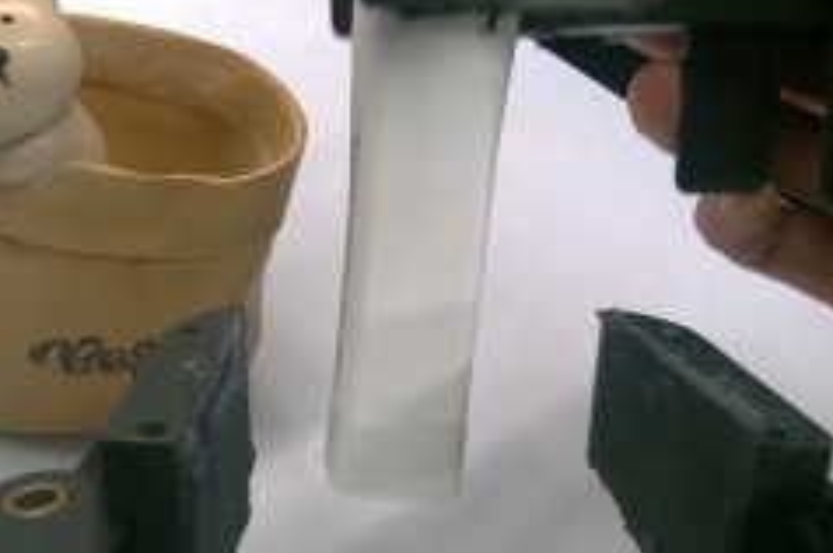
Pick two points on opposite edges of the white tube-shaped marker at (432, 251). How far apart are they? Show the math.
Real size: about 2.0 cm
Edges: (346, 246), (483, 255)
Size in the image = sqrt((483 - 346)^2 + (255 - 246)^2) = 137 px
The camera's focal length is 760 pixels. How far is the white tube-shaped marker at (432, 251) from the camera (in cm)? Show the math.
Depth = focal length * real size / size in the image = 760 * 2.0 / 137 = 11.1 cm
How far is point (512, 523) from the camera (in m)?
0.21
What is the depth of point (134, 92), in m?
0.19
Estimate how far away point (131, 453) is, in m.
0.07
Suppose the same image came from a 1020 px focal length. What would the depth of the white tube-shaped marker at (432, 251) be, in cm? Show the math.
Depth = focal length * real size / size in the image = 1020 * 2.0 / 137 = 14.9 cm
